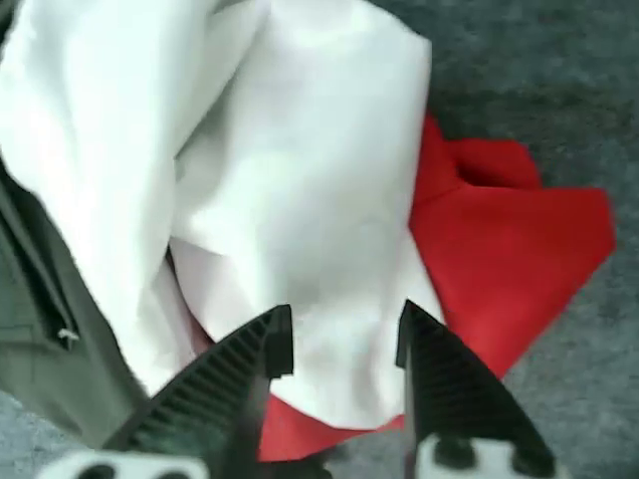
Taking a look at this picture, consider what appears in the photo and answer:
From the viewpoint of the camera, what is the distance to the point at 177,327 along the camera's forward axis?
5.47 inches

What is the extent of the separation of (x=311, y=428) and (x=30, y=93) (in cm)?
14.0

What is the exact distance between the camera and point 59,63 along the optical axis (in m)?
0.110

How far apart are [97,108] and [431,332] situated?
0.320 feet

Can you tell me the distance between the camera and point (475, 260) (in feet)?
0.518

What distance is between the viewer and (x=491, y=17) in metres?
0.169

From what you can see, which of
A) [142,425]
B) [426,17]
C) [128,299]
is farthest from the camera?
[426,17]

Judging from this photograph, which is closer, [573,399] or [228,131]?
[228,131]

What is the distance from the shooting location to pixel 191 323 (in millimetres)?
154

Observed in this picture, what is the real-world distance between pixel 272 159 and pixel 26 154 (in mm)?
65

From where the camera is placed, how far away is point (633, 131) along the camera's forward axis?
184 mm

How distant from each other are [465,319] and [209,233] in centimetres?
9.1

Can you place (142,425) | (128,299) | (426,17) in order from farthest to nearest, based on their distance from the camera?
(426,17) → (128,299) → (142,425)

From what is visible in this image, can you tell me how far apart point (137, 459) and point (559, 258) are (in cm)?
14.1

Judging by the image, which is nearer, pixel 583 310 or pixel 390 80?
pixel 390 80

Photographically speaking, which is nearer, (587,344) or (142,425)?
(142,425)

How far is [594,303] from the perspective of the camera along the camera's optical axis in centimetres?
20.7

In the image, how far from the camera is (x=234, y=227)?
13.9cm

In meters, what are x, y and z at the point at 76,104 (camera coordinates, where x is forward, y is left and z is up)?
(0.110, 0.059, 0.033)

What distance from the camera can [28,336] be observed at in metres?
0.134

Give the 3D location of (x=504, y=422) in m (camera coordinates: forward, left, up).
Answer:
(0.084, -0.033, -0.033)

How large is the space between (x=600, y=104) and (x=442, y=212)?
8.2 cm

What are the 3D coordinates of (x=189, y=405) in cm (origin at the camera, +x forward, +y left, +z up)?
(9.0, 2.6, -3.3)
